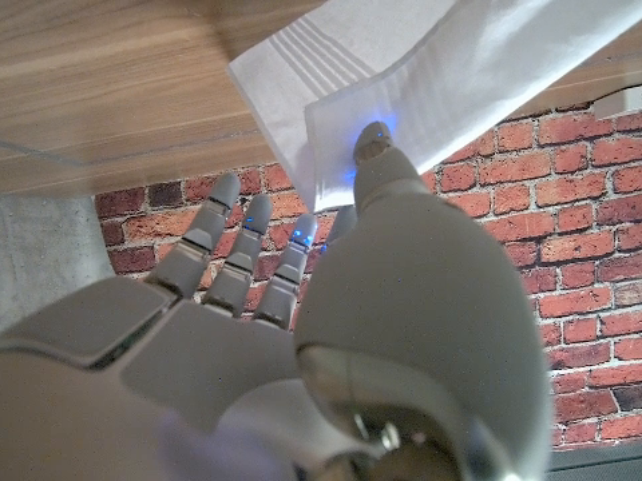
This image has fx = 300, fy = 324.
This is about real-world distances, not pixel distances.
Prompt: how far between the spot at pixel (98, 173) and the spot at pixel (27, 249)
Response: 24.7cm.

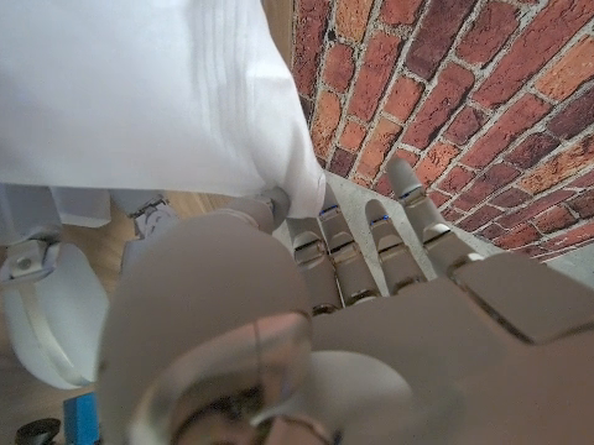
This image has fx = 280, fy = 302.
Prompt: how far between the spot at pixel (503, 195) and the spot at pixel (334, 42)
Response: 51.2cm.

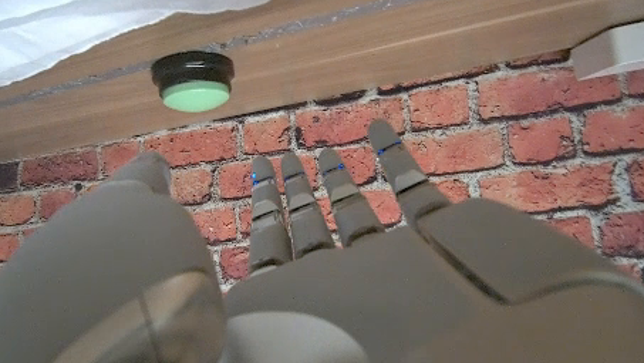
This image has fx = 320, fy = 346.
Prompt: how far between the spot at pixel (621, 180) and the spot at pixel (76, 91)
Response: 74.5cm.

